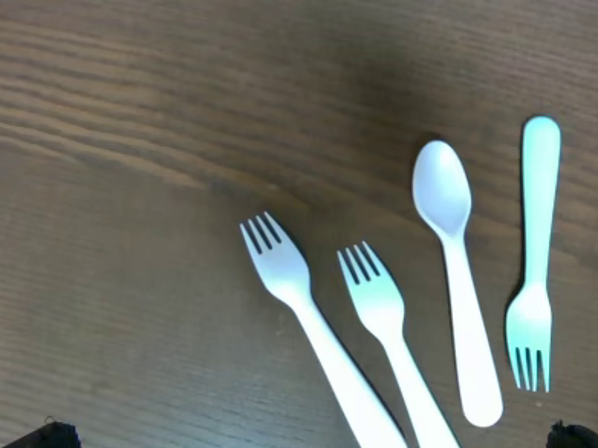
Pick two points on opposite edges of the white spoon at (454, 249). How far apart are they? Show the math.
True size ≈ 16.2 cm
Edge pixels: (429, 143), (495, 423)
Size in the image = √((495 - 429)² + (423 - 143)²) = 288 px
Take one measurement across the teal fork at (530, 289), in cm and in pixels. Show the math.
True size ≈ 16.1 cm
Edge pixels: (526, 389), (538, 116)
Size in the image = √((538 - 526)² + (389 - 116)²) = 273 px
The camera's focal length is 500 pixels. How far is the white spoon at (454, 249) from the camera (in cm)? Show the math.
Distance from the camera = focal length × true size / size in the image = 500 × 16.2 / 288 = 28.1 cm
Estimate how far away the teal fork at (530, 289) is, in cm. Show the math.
Distance from the camera = focal length × true size / size in the image = 500 × 16.1 / 273 = 29.5 cm
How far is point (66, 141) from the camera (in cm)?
29.3
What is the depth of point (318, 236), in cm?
28.7
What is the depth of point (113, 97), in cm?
29.7
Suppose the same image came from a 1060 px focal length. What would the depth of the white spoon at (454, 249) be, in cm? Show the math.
Distance from the camera = focal length × true size / size in the image = 1060 × 16.2 / 288 = 59.6 cm
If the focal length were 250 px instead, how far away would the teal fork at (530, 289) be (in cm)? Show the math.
Distance from the camera = focal length × true size / size in the image = 250 × 16.1 / 273 = 14.7 cm
